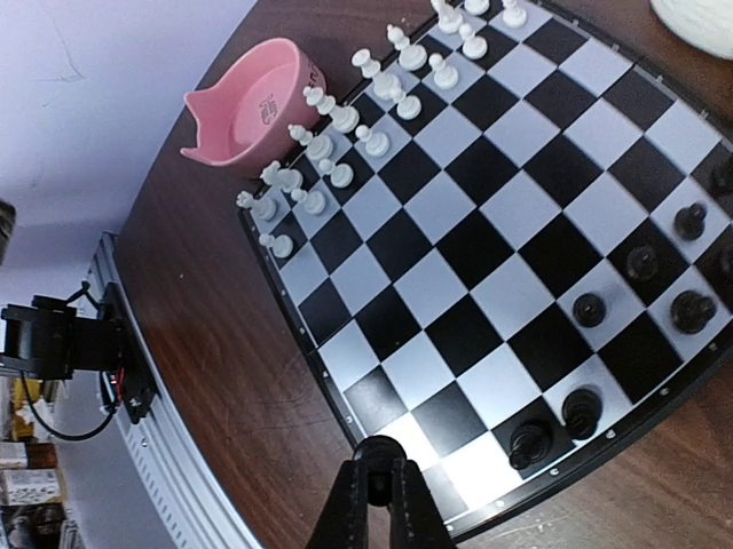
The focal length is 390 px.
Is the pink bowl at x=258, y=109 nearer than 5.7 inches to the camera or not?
No
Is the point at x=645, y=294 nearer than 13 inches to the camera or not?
Yes
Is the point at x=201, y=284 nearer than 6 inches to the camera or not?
No
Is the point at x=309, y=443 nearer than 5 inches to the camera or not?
No
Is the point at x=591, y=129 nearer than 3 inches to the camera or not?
No
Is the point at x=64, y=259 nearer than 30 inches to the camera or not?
Yes
